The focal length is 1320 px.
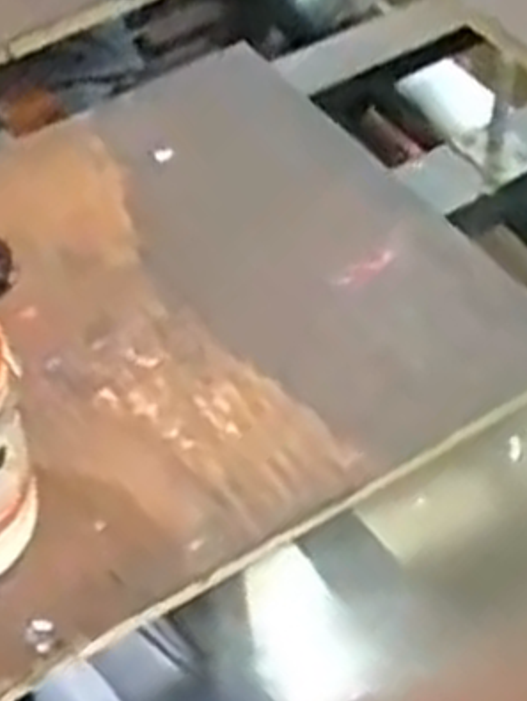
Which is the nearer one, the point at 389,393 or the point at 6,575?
the point at 6,575

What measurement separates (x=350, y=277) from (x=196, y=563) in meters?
0.257

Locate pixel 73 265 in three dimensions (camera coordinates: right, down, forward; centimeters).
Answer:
(-13.2, -5.8, 93.0)

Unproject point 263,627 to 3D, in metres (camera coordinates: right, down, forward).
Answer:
(0.000, 0.285, 1.337)

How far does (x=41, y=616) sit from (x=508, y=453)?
2.822 ft

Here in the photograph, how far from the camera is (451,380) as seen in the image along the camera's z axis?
2.740 ft

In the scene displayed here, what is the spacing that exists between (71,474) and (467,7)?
0.596m

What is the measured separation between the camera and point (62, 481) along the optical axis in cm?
76.7

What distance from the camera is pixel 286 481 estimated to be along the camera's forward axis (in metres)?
0.760

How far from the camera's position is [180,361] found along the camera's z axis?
83.8 centimetres

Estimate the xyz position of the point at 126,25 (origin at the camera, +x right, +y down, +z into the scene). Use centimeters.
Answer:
(-24.9, -58.3, 249.5)

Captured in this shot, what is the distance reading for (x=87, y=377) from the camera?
2.711 ft

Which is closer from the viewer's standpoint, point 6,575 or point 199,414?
point 6,575

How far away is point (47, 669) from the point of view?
2.266 feet

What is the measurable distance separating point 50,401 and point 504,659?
319mm

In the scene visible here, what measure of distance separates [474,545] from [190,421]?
741 mm

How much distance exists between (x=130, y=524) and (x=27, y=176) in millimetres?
327

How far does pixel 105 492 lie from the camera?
761mm

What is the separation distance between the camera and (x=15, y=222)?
935 millimetres

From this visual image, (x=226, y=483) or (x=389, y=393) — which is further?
(x=389, y=393)

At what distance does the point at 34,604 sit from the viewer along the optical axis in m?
0.711
